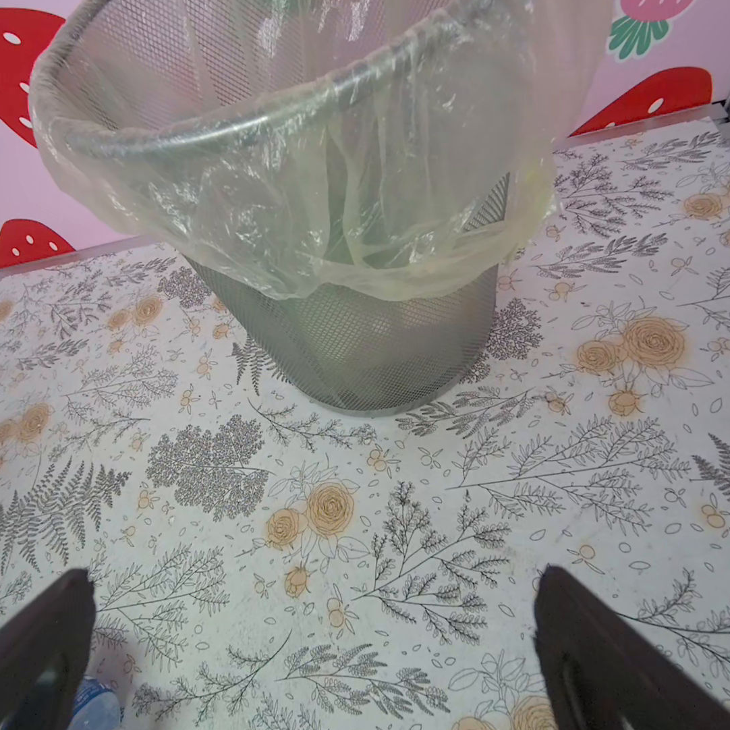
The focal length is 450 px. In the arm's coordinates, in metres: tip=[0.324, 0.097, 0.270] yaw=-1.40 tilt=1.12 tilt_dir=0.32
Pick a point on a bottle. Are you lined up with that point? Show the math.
Bottle: at (90, 717)
Where the gripper would land if it went straight down: (433, 670)
Error right in the picture ~ -0.224 m
Error up in the picture ~ -0.025 m
Picture right, in the arm's axes = (cos(yaw), sin(yaw)) = (cos(-1.40), sin(-1.40)) = (0.170, -0.985)
Picture up, in the arm's axes = (-sin(yaw), cos(yaw)) = (0.985, 0.170)
Move = error right * picture right + error up * picture up = -0.224 * (0.170, -0.985) + (-0.025) * (0.985, 0.170) = (-0.063, 0.216) m
Target = tip + move = (0.324, 0.097) + (-0.063, 0.216) = (0.261, 0.313) m
Length of the move = sqrt((-0.063)**2 + 0.216**2) = 0.225 m
Lined up (within 0.02 m)? 0.225 >= 0.02, so no
